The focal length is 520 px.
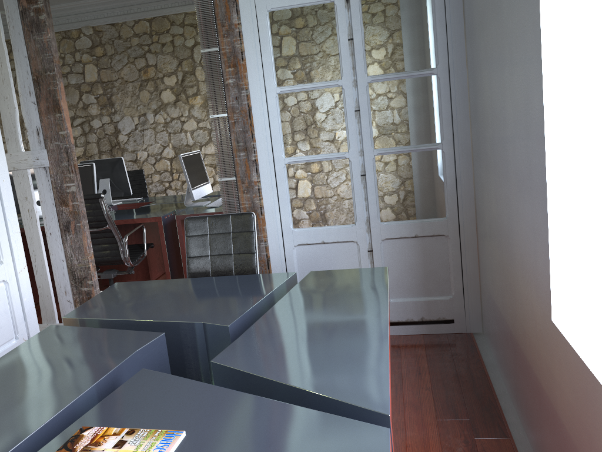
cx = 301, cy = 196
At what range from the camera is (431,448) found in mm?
2182

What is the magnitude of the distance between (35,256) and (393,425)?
108 inches

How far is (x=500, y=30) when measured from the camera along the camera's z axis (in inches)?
81.7

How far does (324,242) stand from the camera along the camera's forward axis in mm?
3263

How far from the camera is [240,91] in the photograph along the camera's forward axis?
3.18m

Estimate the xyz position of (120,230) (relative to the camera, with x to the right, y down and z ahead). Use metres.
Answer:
(-1.73, 0.32, 4.99)

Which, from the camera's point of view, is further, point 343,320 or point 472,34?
point 472,34

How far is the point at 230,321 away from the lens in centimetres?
206

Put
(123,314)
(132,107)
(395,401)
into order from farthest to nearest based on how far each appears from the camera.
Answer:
(132,107)
(395,401)
(123,314)

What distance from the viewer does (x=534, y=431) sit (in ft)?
6.80

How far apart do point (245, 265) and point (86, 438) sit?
1.65 metres

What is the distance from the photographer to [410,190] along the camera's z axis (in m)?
3.14

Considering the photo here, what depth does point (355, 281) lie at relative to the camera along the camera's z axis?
238cm

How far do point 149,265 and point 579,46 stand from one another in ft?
14.1

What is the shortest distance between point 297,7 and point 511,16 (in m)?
1.49

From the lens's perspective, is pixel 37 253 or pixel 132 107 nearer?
pixel 37 253

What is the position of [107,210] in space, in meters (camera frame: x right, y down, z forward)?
(-1.47, 0.11, 3.95)

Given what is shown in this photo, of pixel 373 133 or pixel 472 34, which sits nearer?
pixel 472 34

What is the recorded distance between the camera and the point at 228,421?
1.37m

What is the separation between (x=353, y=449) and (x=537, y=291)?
995mm

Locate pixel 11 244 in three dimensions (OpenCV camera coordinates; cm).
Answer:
(-183, 30, 329)

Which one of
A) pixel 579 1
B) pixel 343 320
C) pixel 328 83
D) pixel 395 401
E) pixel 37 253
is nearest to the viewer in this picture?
pixel 579 1

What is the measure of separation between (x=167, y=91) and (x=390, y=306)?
13.9 feet
